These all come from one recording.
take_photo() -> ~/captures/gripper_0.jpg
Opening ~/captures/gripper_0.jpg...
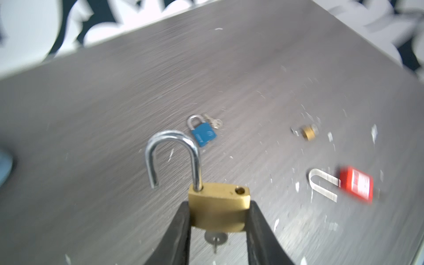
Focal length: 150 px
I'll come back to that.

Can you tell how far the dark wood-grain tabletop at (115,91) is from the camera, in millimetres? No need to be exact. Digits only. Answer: 320
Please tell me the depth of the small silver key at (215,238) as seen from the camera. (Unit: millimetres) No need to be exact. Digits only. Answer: 96
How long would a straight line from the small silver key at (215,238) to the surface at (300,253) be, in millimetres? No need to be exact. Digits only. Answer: 229
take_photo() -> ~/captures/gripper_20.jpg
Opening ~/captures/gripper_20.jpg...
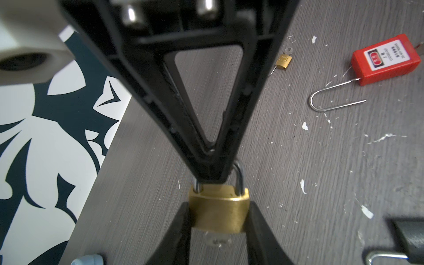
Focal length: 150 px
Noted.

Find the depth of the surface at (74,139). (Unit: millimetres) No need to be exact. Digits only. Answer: 441
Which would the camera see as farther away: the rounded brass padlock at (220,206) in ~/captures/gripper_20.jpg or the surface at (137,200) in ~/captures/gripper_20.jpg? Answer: surface at (137,200) in ~/captures/gripper_20.jpg
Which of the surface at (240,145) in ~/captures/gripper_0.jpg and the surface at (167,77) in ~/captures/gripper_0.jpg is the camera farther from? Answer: surface at (167,77) in ~/captures/gripper_0.jpg
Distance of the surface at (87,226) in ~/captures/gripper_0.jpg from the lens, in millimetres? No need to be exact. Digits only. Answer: 224
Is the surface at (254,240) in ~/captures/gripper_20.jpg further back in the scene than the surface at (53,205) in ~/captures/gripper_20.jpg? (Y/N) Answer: N
